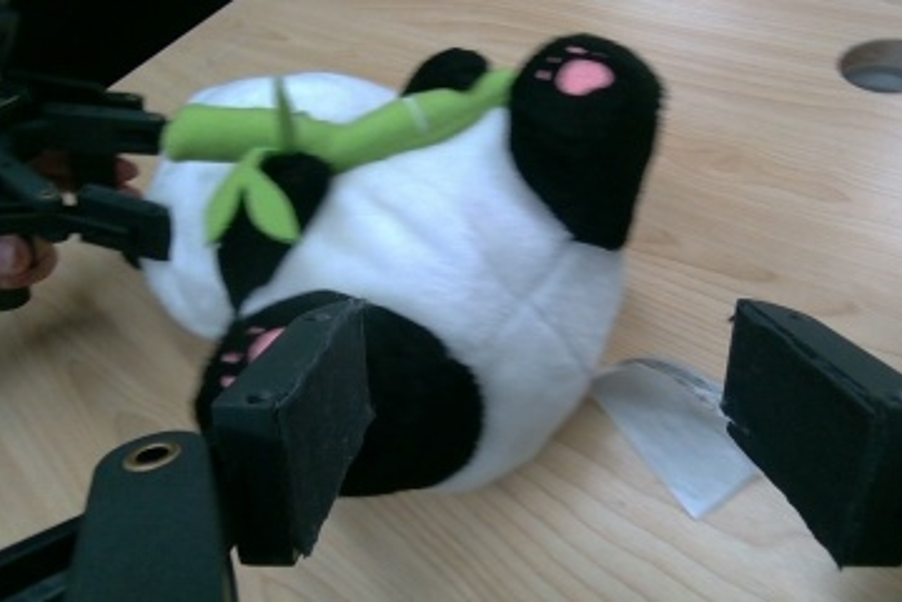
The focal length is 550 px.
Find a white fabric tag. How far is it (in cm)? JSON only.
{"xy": [660, 400], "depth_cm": 21.9}
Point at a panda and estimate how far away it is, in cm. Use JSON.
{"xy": [464, 232], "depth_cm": 15.7}
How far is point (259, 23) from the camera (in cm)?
48.3
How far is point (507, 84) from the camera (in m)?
0.187
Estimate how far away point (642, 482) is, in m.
0.203
